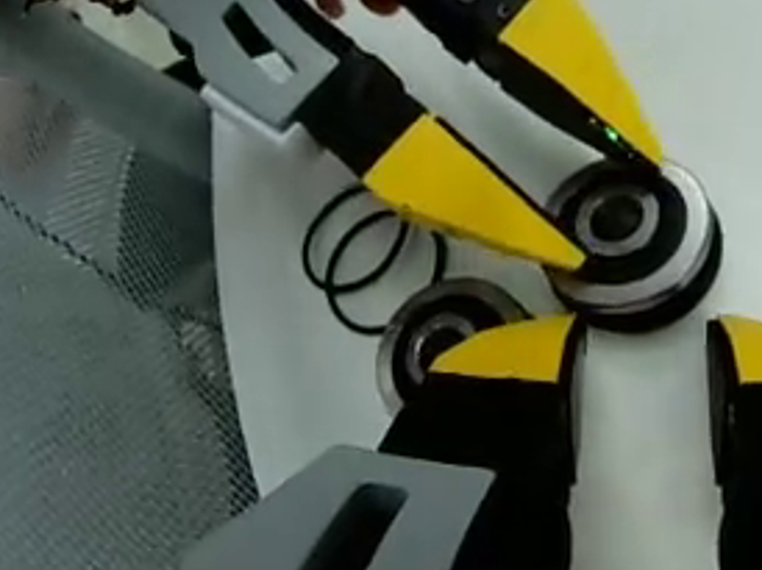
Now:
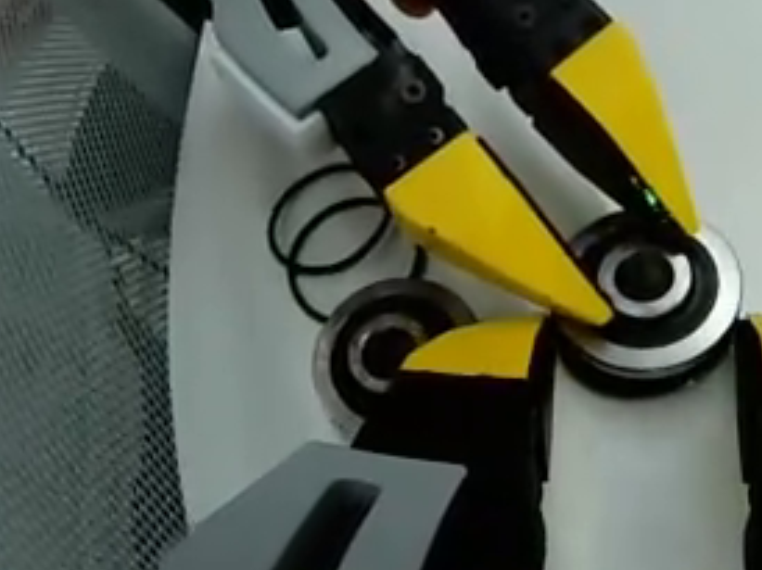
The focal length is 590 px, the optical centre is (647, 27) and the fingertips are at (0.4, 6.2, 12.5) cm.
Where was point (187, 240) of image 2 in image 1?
[233, 289]
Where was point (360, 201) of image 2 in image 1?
[380, 214]
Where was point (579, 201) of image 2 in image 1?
[559, 155]
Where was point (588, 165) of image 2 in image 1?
[558, 118]
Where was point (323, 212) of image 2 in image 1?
[350, 232]
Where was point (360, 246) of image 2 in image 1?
[386, 254]
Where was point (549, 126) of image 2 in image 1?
[516, 88]
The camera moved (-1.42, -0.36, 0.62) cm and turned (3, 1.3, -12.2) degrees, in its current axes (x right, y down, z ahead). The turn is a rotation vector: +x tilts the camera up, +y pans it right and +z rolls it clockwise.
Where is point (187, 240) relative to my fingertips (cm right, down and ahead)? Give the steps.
Match in image 1: (233, 289)
Lens distortion: too large to triangulate
Depth by eye: about 14.0 cm
Right of the camera: about -15.0 cm
Down from the camera: about 7.0 cm
From the fingertips = (right, down, depth) - fingertips = (-15.0, 7.0, 14.0) - (0.4, 6.2, 12.5) = (-15.4, 0.8, 1.5) cm
Would closing now pinch that exact spot? no
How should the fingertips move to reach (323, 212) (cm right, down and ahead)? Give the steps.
Match in image 1: (350, 232)
Lens distortion: too large to triangulate
Depth by eye: about 15.2 cm
Right of the camera: about -9.7 cm
Down from the camera: about 5.6 cm
From the fingertips = (right, down, depth) - fingertips = (-9.7, 5.6, 15.2) - (0.4, 6.2, 12.5) = (-10.1, -0.6, 2.7) cm
Would closing now pinch that exact spot? no
